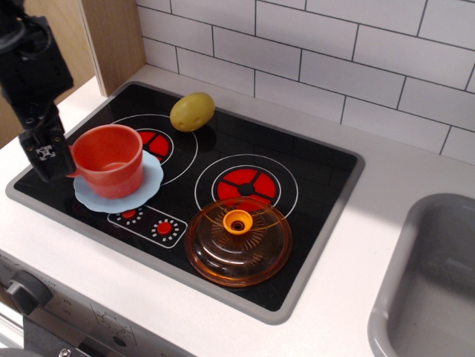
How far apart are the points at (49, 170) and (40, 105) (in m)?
0.06
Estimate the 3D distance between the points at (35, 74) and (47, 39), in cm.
2.7
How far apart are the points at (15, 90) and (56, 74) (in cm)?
3.0
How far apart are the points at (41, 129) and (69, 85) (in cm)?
4.0
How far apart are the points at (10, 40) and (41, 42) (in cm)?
2.0
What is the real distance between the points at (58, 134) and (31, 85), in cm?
3.9
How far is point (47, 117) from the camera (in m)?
0.39
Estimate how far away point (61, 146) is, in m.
0.33
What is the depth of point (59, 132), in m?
0.33
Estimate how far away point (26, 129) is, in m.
0.30
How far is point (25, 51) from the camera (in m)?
0.30
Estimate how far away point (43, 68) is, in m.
0.32
